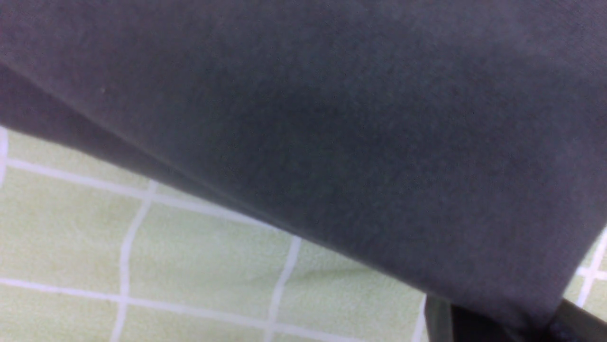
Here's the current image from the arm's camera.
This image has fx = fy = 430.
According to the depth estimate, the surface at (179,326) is 14.4 cm from the camera.
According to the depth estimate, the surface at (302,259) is 13.4 cm from the camera.
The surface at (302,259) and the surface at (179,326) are 4.9 cm apart.
